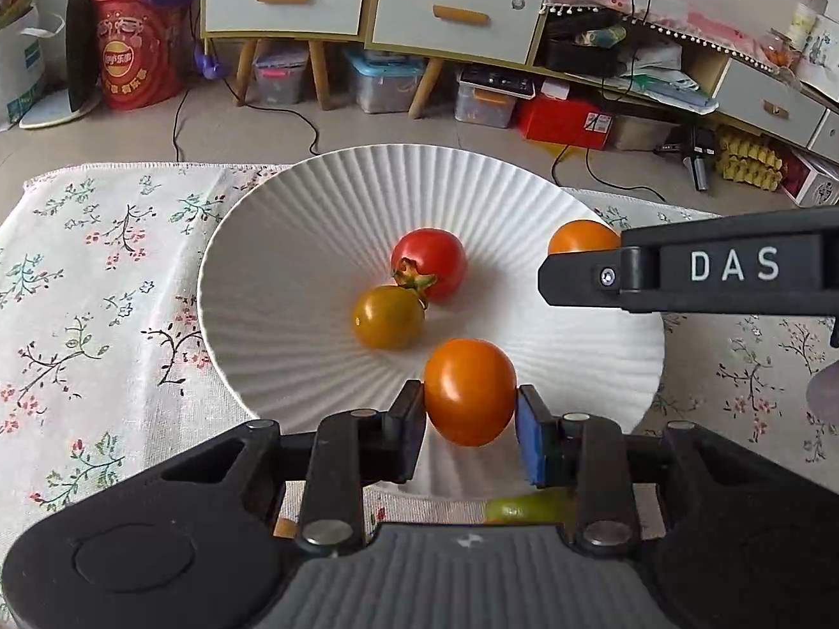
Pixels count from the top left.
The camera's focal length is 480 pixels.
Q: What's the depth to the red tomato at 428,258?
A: About 8.6 in from the camera.
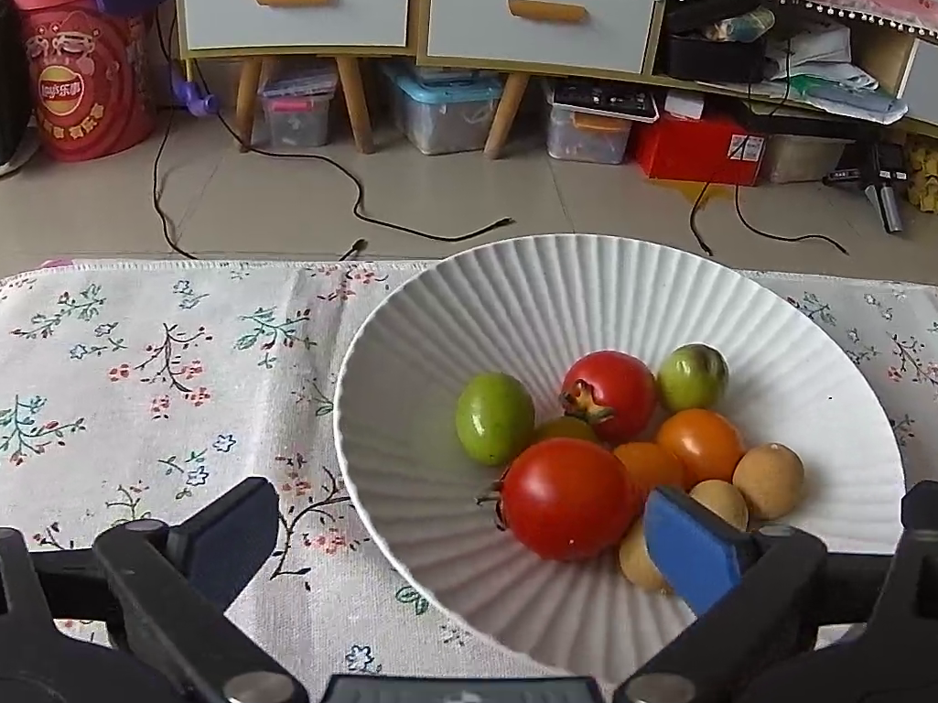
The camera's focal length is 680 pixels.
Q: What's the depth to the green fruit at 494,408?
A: About 8.8 in from the camera.
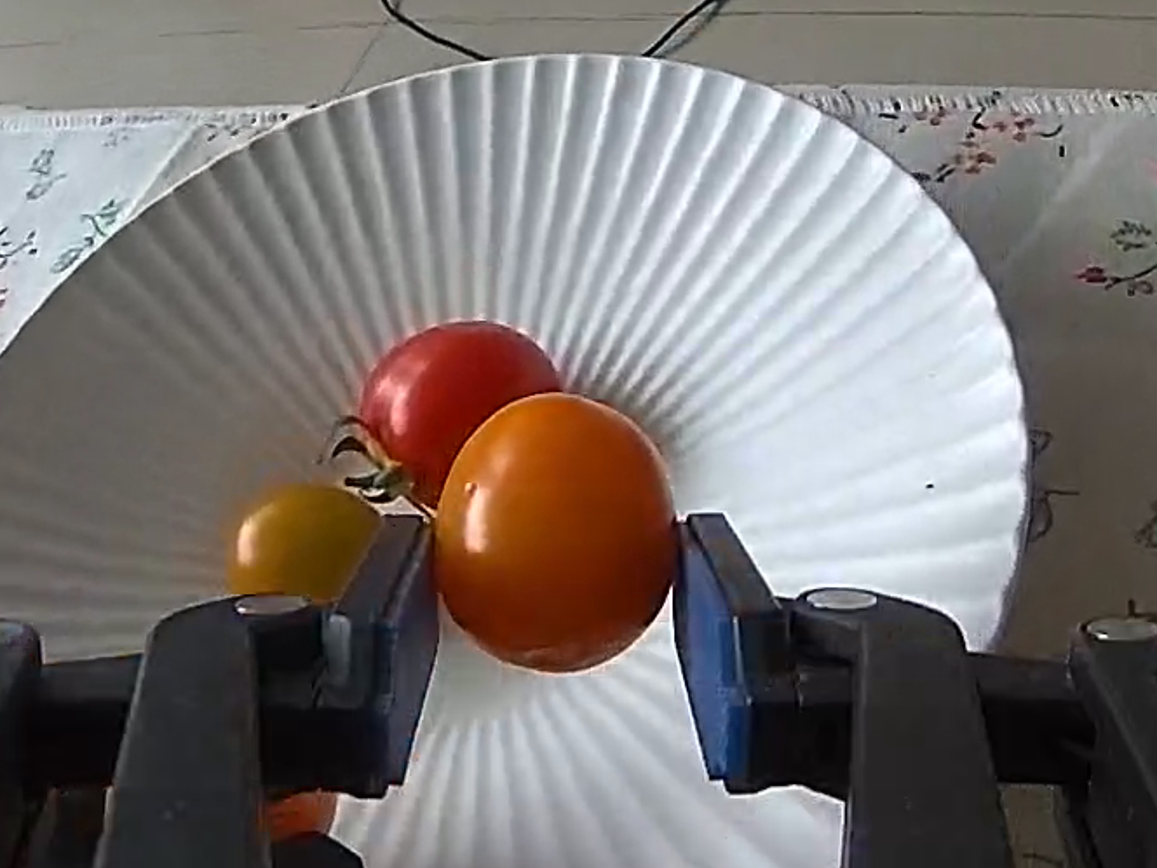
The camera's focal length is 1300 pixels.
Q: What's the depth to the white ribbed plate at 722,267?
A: About 9.7 in from the camera.
